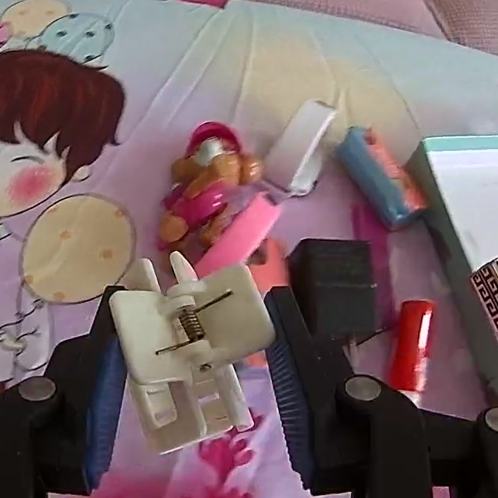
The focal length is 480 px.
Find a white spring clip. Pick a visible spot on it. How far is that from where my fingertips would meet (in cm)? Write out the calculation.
Where the fingertips would meet: at (192, 303), depth: about 13.1 cm
White spring clip: at (188, 352), depth: about 10.3 cm
Ahead = object depth - fingertip depth = 10.3 - 13.1 = -2.8 cm
Right of the fingertips: about -0.1 cm
Down from the fingertips: about 0.4 cm
Straight-line distance = sqrt(ahead^2 + right^2 + down^2) = sqrt((-2.8)^2 + (-0.1)^2 + 0.4^2) = 2.8 cm
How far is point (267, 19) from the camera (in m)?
0.395
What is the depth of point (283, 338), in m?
0.097
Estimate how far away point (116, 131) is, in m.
0.293
